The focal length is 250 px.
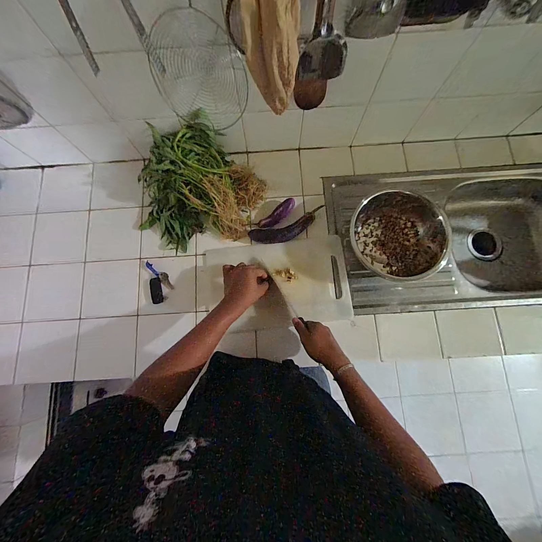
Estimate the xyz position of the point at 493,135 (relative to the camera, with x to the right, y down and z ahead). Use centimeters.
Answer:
(65.3, -39.8, 73.5)

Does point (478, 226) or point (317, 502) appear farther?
point (478, 226)

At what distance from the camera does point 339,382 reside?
49.5cm

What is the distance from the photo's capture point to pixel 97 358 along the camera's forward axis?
642 millimetres

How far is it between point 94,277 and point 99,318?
119 mm

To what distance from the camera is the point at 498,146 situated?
751 mm

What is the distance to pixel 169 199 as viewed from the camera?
2.187 feet

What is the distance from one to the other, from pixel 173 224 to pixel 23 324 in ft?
1.496

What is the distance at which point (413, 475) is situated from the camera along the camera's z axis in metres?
0.365

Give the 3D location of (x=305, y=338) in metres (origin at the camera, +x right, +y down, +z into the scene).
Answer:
(0.077, 0.150, 0.554)

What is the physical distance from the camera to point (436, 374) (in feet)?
4.833

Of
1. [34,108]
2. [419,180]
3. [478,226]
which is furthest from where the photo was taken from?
[478,226]

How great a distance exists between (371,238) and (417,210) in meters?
0.134

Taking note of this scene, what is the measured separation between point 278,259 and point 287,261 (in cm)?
2.6

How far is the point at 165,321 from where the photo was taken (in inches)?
25.94

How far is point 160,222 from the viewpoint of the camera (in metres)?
0.697

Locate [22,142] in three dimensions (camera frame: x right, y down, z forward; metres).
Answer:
(-0.677, -0.350, 0.682)

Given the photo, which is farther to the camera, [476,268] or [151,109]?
[476,268]

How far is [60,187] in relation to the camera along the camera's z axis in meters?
0.738

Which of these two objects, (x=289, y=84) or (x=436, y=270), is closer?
(x=289, y=84)

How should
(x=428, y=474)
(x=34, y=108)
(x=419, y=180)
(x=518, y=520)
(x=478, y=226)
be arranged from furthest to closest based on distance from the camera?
(x=518, y=520) > (x=478, y=226) > (x=419, y=180) > (x=34, y=108) > (x=428, y=474)

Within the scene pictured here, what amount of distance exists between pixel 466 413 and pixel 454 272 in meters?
1.324

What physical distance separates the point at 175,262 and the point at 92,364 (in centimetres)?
33.0
